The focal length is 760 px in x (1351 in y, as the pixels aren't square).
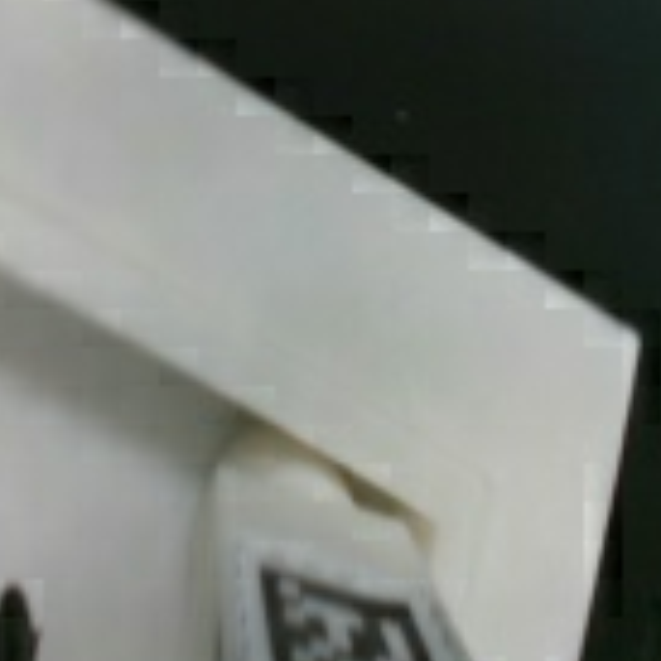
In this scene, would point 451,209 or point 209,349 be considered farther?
point 451,209

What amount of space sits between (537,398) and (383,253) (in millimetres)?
29

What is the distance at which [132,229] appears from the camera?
116 millimetres

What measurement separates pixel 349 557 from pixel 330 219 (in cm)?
3.0

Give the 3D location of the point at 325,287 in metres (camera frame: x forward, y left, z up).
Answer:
(0.122, 0.001, 0.004)

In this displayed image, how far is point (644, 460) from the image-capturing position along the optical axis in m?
0.162

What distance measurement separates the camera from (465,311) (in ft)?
0.412

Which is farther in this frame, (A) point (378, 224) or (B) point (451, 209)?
(B) point (451, 209)

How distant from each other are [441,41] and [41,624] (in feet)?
0.328

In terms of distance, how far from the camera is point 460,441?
127mm

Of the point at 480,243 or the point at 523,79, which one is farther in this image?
the point at 523,79

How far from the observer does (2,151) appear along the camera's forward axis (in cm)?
11.3

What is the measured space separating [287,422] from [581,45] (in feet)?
0.252

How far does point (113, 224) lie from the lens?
0.380ft

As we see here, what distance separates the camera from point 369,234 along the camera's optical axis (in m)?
0.122

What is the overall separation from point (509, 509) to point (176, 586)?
63mm

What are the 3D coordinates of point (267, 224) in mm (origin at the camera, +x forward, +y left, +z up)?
(120, 10, 9)

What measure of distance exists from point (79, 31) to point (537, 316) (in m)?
0.077

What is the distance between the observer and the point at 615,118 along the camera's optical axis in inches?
6.17

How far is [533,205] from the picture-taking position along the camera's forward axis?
0.155 m

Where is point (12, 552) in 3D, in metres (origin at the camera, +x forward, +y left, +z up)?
(0.142, 0.060, -0.024)
